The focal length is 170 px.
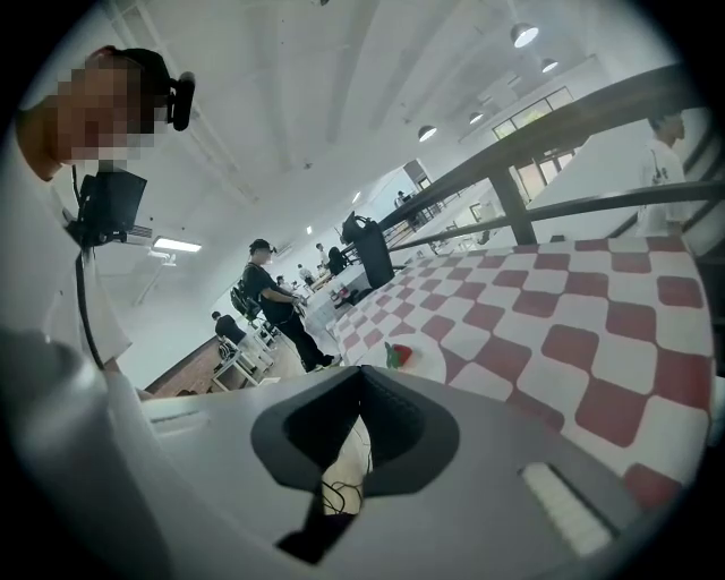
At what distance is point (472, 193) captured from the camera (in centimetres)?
461.6

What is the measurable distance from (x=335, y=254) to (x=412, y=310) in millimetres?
2811

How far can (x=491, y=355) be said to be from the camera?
9.78 inches

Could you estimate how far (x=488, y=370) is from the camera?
0.751ft

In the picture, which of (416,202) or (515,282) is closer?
(515,282)

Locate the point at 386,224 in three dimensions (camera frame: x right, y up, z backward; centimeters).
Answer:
(16.0, 39.9, -107.4)

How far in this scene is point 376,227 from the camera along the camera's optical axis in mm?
1005

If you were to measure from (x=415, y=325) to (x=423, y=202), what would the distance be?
1.919 ft

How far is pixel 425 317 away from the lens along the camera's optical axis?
0.47m

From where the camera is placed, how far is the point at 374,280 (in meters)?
1.38

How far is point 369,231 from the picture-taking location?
3.546 ft

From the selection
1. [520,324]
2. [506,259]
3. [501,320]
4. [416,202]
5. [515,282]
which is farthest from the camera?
[416,202]

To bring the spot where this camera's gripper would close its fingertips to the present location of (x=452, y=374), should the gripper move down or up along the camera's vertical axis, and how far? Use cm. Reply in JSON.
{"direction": "down", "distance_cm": 11.0}

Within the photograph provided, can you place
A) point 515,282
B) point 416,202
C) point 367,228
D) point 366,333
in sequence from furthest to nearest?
point 367,228
point 416,202
point 366,333
point 515,282

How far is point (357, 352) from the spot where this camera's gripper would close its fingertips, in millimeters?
474

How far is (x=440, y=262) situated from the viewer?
713 millimetres

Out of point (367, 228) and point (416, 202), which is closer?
point (416, 202)

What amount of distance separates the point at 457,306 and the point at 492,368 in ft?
0.69

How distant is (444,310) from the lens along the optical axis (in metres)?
0.44

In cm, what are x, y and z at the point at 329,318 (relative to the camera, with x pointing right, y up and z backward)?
(-31.4, -31.2, -158.8)

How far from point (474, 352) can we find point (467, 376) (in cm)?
5.2

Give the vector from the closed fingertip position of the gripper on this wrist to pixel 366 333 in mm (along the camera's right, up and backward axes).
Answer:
(23, -126, -521)

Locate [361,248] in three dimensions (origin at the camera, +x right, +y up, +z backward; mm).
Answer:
(-3, 293, -1323)

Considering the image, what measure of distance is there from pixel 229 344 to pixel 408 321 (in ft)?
16.68

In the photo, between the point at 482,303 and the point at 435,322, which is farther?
the point at 435,322

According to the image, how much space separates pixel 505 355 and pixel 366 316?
0.57m
